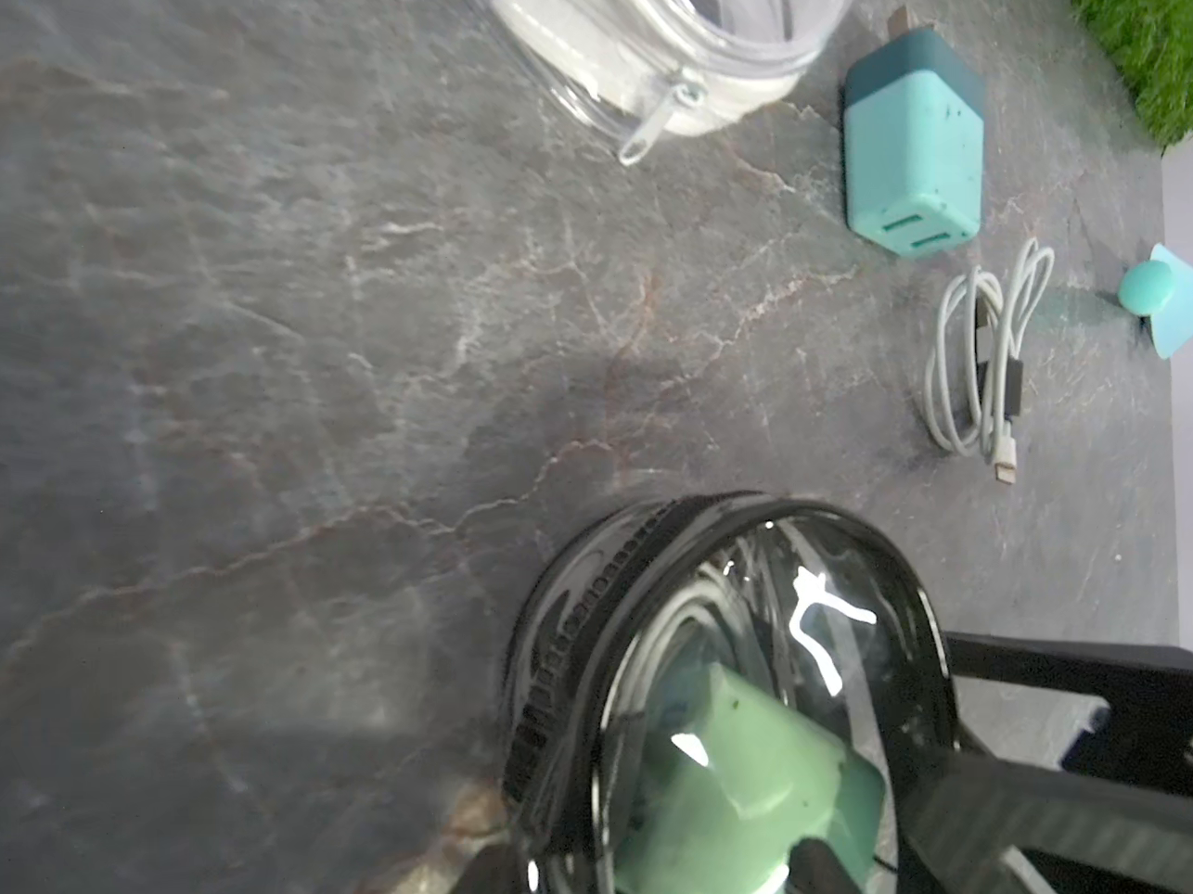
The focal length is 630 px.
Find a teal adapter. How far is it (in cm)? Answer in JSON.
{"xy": [916, 97], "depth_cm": 17.0}
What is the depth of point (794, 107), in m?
0.173
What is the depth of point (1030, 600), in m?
0.286
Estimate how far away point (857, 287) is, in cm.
19.3
